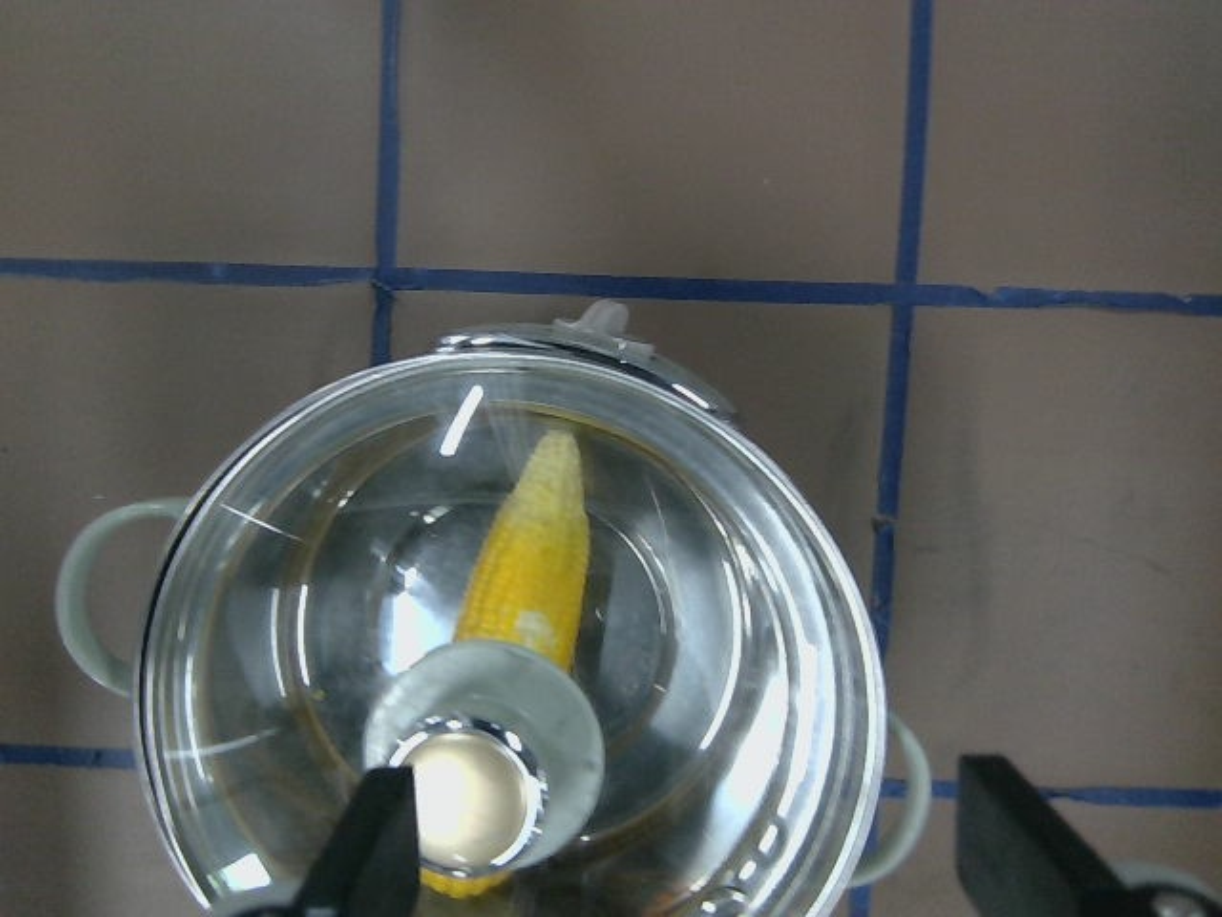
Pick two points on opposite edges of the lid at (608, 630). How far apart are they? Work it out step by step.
Actual size ≈ 24.0 cm
Endpoints: (145, 633), (869, 629)
Size in the image = √((869 − 145)² + (633 − 629)²) = 724 px
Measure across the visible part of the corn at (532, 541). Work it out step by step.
Actual size ≈ 3.9 cm
Endpoints: (491, 530), (587, 556)
Size in the image = √((587 − 491)² + (556 − 530)²) = 99 px
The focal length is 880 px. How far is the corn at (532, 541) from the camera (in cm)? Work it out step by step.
Depth = focal length × actual size ÷ size in the image = 880 × 3.9 ÷ 99 = 34.7 cm
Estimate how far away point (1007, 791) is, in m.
0.130
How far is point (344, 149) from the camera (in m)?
0.407
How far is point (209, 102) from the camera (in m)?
0.407
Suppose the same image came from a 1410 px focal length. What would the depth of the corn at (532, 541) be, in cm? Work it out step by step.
Depth = focal length × actual size ÷ size in the image = 1410 × 3.9 ÷ 99 = 55.5 cm
